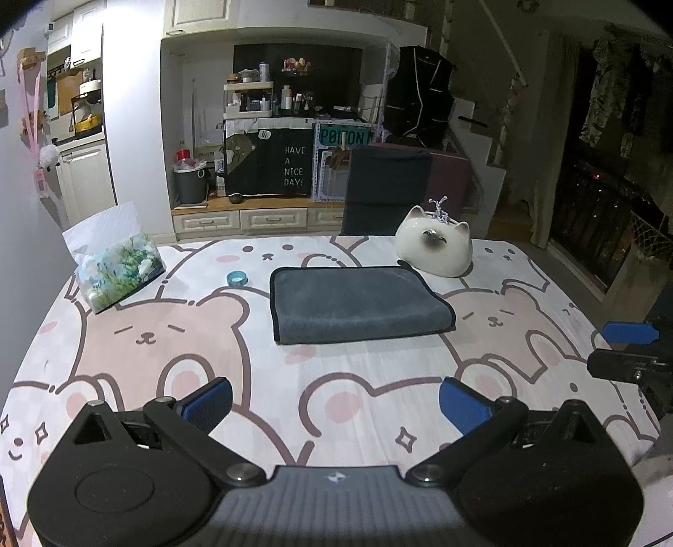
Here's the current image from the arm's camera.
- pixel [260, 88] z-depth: 64.8 in.
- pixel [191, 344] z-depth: 17.4 in.
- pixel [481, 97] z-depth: 69.8 in.
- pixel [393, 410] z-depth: 15.5 in.
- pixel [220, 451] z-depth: 2.6 in.
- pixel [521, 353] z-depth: 19.3 in.
